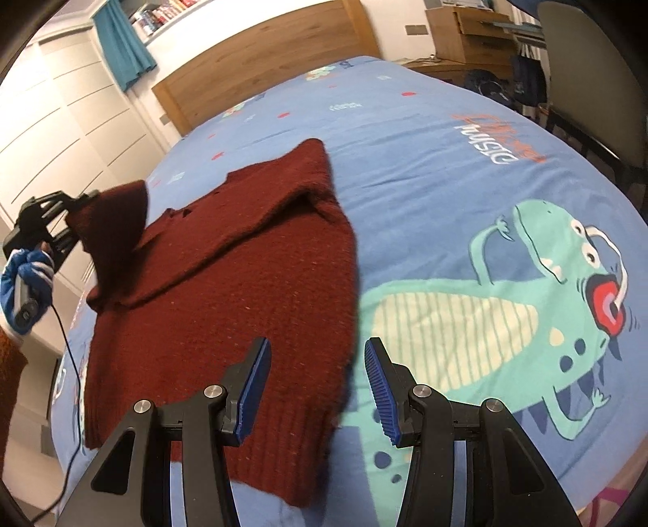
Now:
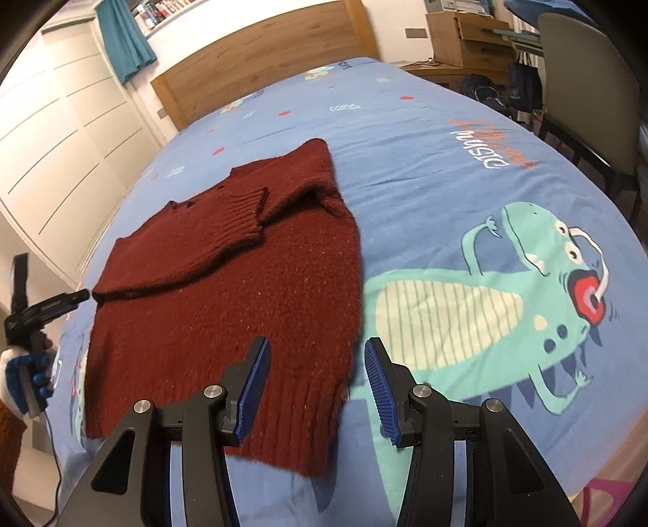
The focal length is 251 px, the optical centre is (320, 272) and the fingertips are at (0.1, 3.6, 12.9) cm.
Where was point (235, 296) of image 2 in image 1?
[224, 310]
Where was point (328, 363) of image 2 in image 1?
[317, 388]
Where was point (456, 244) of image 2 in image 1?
[463, 249]
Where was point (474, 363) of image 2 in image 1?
[482, 386]
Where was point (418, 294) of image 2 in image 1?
[421, 308]
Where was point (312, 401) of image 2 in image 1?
[298, 428]
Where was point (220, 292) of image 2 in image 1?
[210, 305]
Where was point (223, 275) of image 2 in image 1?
[214, 286]
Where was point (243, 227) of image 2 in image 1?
[235, 234]
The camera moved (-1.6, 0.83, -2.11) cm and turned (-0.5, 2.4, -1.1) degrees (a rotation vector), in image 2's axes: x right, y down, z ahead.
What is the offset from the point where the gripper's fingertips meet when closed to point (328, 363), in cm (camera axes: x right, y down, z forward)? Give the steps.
Same point in image 1: (317, 388)
Lens distortion: small
Without the rotation = (317, 388) rotated by (0.5, -2.4, 1.1) degrees = (304, 385)
Disparity in x = 304 - 328 = -24 px
Pixels from centre = 304 - 320 = -16 px
Depth = (focal length × move right - pixels from centre × move ahead) / disparity = (251 × (-1.6) - (-16) × (-2.11)) / (-24) = (-401.6 - 33.76) / (-24) = -435.36 / (-24) = 18.1 cm
Right of the camera ≈ 0.6 cm
Down from the camera ≈ 6.9 cm
Offset = (right, down, depth) - fingertips = (0.6, 6.9, 18.1) - (0.1, 3.6, 12.9) = (0.5, 3.3, 5.2) cm
Between the fingers? no
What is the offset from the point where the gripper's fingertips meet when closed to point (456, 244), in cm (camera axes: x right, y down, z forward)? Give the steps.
Same point in image 1: (463, 249)
Lens distortion: too large to triangulate
Depth ≈ 21.6 cm
Right of the camera ≈ 13.2 cm
Down from the camera ≈ -2.8 cm
Offset = (right, down, depth) - fingertips = (13.2, -2.8, 21.6) - (0.1, 3.6, 12.9) = (13.1, -6.4, 8.7) cm
Between the fingers? no
